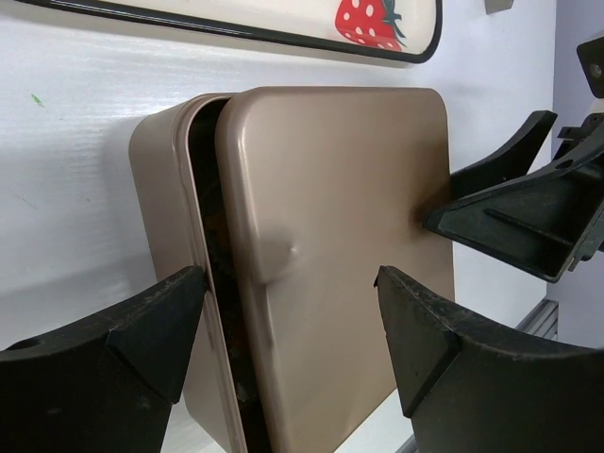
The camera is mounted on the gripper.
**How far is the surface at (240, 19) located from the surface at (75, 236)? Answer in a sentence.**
I'd say 5.7 in.

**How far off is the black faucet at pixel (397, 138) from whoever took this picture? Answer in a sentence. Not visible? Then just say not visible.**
not visible

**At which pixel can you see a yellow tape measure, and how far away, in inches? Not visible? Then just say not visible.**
not visible

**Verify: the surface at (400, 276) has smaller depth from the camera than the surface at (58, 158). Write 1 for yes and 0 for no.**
1

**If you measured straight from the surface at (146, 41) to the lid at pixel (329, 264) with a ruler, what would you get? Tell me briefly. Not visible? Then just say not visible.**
About 5.5 in apart.

